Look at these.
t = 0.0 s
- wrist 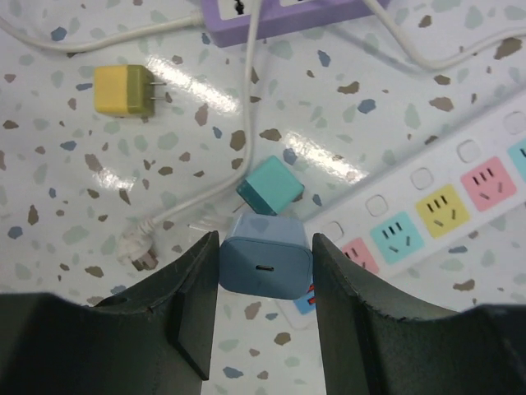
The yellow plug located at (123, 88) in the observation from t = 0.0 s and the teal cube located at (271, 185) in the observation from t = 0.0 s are 15 cm apart.
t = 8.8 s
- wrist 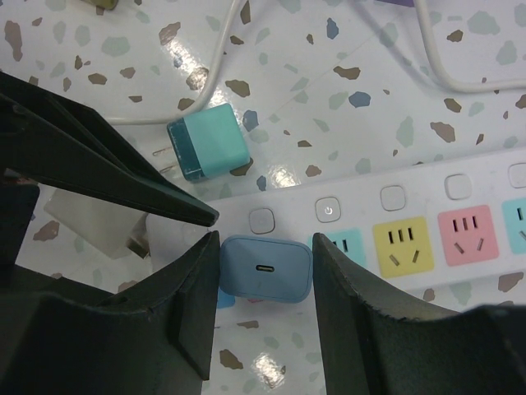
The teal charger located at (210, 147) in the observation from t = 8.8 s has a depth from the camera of 21 cm.
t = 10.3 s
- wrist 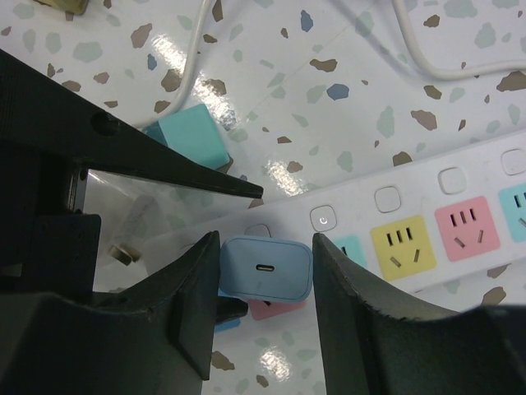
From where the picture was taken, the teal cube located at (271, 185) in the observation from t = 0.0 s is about 27 cm away.
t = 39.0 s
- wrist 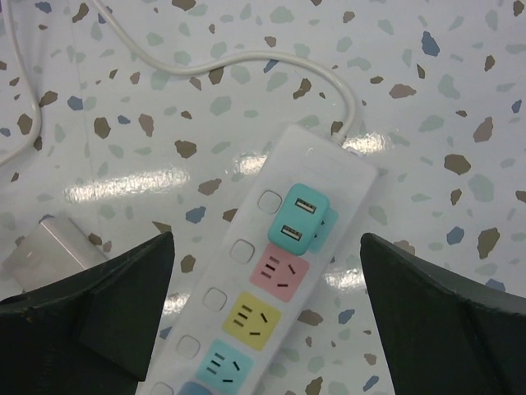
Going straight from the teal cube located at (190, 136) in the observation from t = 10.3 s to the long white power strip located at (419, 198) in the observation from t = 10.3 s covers 15 cm.
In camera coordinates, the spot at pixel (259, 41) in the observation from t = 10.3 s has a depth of 23 cm.
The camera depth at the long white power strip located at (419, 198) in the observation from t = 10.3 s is 20 cm.
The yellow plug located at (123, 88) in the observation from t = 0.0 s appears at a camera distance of 27 cm.
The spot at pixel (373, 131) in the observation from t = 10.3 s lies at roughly 23 cm from the camera.
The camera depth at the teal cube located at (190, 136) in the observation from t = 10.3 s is 20 cm.
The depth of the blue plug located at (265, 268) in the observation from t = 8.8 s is 14 cm.
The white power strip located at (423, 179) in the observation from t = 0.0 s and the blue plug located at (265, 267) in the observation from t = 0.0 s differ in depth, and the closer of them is the blue plug.
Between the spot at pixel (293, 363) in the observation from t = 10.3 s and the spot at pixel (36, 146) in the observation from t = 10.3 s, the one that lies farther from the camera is the spot at pixel (293, 363) in the observation from t = 10.3 s.
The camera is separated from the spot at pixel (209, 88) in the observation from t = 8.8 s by 23 cm.
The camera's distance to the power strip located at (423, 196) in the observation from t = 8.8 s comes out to 20 cm.
